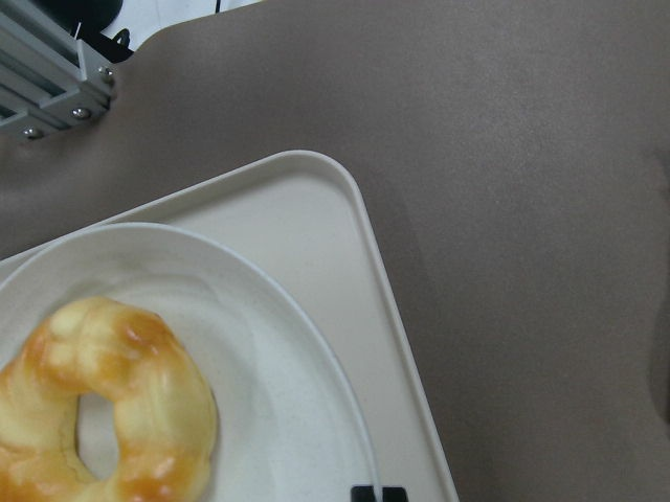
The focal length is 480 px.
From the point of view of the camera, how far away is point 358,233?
23.1cm

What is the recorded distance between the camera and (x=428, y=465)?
20.4cm

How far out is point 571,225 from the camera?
8.24 inches

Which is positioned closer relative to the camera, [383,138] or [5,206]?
[383,138]

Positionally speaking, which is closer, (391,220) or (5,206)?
(391,220)

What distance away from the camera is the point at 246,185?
0.819 ft

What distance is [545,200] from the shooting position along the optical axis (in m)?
0.21

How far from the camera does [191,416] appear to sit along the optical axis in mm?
181

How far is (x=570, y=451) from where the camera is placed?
0.19 m

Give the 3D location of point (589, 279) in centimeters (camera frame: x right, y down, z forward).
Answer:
(10.7, 1.3, 20.3)

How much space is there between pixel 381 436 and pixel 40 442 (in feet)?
0.45

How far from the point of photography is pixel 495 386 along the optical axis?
0.20 meters

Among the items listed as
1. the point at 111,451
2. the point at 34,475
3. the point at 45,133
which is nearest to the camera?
the point at 34,475

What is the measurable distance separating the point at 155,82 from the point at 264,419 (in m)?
0.20

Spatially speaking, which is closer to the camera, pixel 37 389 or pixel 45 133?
pixel 37 389

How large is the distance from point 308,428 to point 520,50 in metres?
0.20

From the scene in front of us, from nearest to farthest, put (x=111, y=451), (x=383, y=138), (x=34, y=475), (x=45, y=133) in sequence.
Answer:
(x=34, y=475) < (x=111, y=451) < (x=383, y=138) < (x=45, y=133)

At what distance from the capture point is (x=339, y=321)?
0.23 m

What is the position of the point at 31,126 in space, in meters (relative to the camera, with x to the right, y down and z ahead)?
(-0.174, -0.071, 0.276)

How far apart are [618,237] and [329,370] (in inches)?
5.26

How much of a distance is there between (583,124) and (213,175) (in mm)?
182

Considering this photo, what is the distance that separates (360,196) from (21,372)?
0.512 ft

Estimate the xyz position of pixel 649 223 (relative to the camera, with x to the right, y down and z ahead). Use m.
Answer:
(0.131, -0.011, 0.202)
